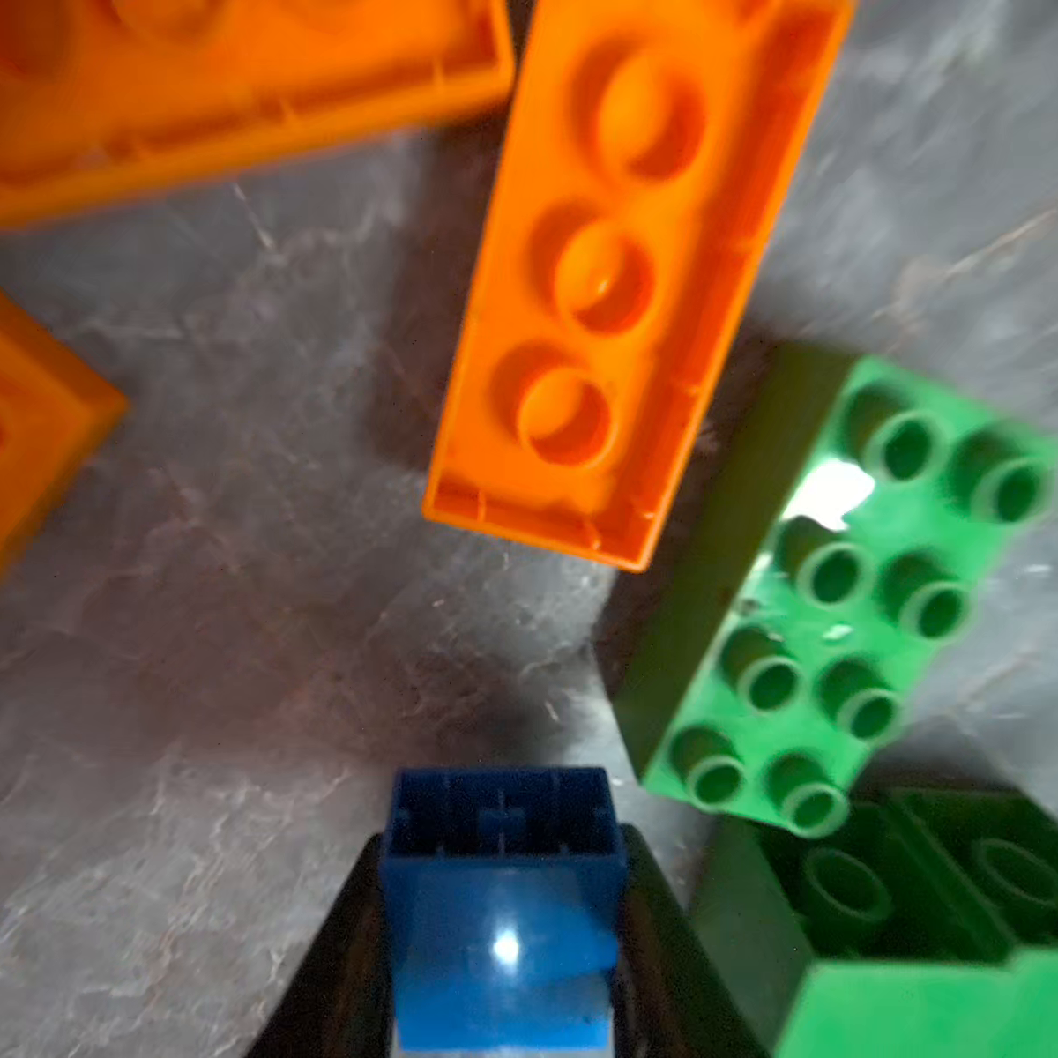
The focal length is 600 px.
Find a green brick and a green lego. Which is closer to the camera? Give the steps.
Green brick: pixel (878, 490), depth ≈ 7.6 cm
Green lego: pixel (843, 927), depth ≈ 9.9 cm
Compare the depths: 7.6 < 9.9
Closer to the camera: green brick
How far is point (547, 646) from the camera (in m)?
0.103
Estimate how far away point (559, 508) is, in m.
0.084
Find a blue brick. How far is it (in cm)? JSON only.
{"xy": [502, 850], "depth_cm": 8.6}
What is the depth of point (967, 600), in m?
0.078
